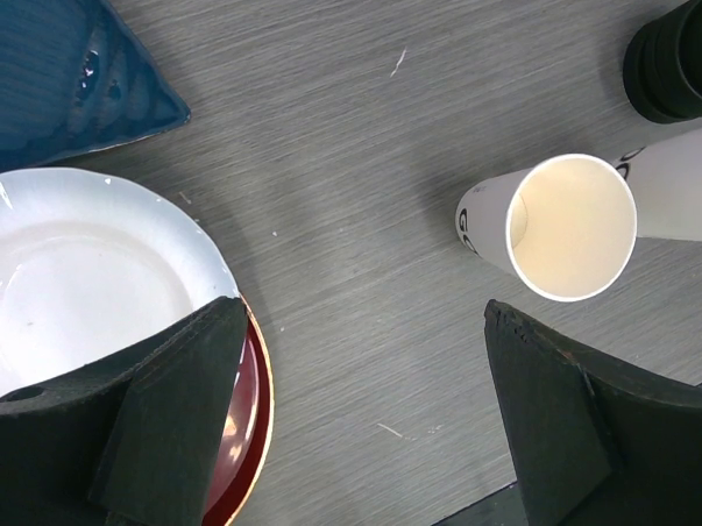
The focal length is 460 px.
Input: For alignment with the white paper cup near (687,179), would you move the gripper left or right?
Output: right
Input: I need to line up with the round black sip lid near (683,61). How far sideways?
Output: 0.233 m right
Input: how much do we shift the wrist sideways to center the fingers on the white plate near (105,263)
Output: 0.176 m left
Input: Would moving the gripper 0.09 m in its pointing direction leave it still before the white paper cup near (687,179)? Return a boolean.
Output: true
